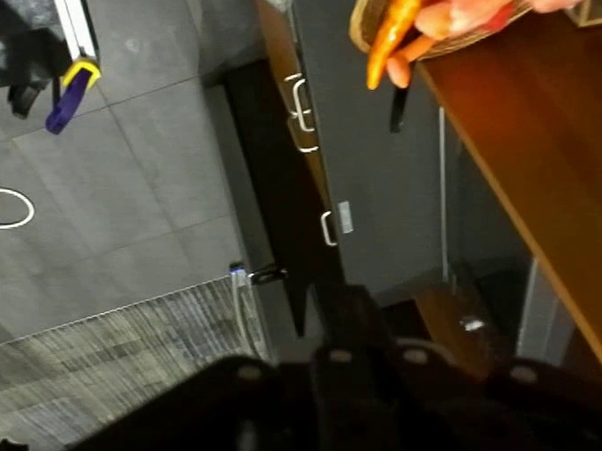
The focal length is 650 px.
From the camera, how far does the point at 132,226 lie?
7.553ft

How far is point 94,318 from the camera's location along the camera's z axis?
8.851 feet

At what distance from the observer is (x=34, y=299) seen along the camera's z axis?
2494 millimetres

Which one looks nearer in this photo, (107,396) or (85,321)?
(85,321)

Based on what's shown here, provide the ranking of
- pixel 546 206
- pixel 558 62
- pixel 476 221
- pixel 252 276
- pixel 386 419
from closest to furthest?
pixel 386 419
pixel 546 206
pixel 558 62
pixel 476 221
pixel 252 276

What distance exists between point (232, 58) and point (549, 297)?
1.325 m

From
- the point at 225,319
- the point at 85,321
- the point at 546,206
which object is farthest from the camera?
the point at 225,319

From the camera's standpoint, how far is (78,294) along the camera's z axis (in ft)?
8.326

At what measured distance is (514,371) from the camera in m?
0.125

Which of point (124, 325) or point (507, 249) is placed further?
point (124, 325)

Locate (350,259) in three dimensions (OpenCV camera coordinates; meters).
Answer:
(0.074, 0.053, 1.014)

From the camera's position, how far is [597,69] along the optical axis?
71.9cm

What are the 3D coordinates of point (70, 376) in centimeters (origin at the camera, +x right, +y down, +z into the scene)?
(-111.0, 72.8, 301.3)

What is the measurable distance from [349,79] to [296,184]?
77.3 centimetres

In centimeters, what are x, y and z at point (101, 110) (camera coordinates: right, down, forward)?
(-57.7, -33.4, 185.6)

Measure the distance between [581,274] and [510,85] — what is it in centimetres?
22.8

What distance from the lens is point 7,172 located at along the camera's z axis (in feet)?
6.376

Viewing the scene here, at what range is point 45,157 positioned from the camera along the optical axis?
1.940m

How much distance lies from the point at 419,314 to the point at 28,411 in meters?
2.691

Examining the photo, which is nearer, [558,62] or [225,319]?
[558,62]

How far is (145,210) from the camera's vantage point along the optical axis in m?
2.254

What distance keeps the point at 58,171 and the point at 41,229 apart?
0.292 meters

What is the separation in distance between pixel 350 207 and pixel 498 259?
199mm
